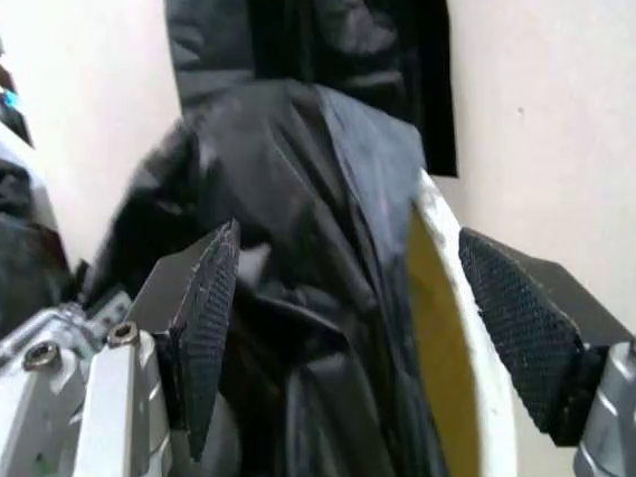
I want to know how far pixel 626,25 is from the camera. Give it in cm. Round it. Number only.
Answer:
35
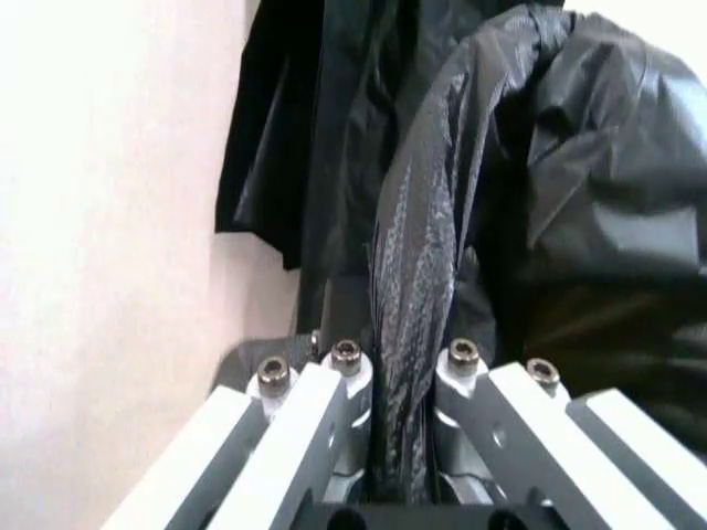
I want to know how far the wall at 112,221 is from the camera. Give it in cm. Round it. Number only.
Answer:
28
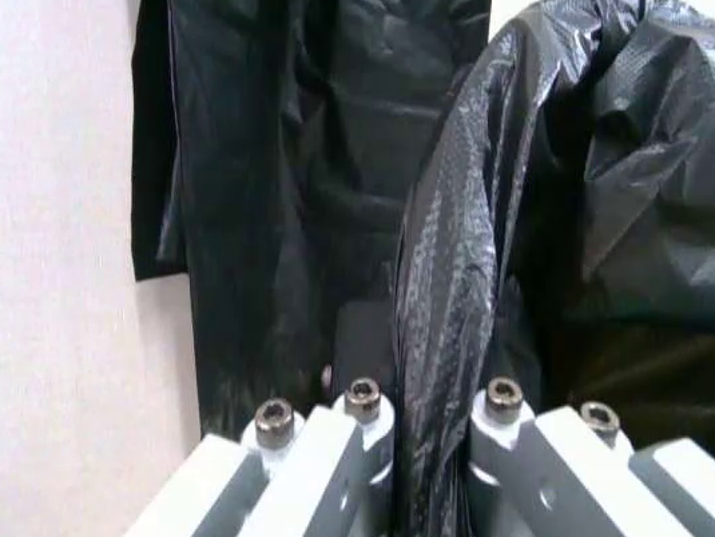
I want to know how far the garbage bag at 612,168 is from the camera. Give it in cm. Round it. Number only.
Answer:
14
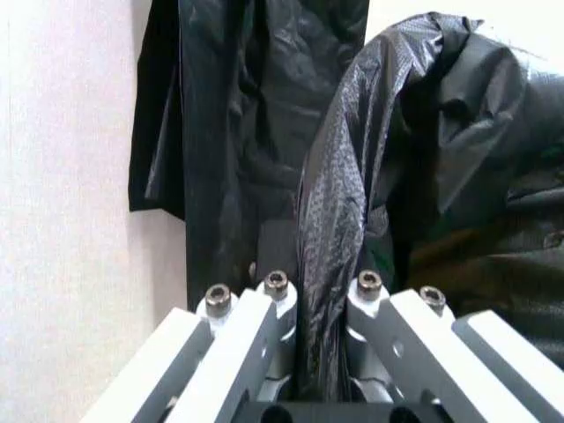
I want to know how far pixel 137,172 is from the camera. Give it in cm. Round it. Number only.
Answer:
29
